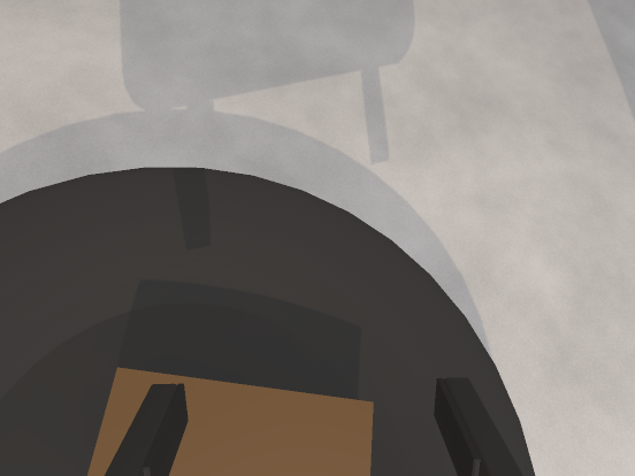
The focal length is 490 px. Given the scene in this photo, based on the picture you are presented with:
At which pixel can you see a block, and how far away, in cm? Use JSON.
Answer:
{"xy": [253, 442], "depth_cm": 14.4}

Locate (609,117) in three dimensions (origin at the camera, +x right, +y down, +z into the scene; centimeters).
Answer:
(16.5, -6.8, 28.1)

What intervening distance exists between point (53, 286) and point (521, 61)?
26.9 centimetres

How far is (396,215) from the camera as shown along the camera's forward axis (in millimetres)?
221

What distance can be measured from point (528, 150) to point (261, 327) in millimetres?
170

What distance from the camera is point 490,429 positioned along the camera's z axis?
106mm

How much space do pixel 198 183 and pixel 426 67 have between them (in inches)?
5.97

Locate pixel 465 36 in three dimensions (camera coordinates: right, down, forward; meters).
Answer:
(0.086, -0.117, 0.289)

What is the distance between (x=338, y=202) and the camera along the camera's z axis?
8.60 inches

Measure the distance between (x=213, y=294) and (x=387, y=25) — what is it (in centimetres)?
18.7

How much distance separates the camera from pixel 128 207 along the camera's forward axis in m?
0.179

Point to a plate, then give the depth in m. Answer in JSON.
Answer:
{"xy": [186, 305], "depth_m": 0.180}

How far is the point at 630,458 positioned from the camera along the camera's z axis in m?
0.190

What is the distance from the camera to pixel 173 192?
7.25 inches

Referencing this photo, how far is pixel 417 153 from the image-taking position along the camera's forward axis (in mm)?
241

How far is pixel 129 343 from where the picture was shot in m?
0.169
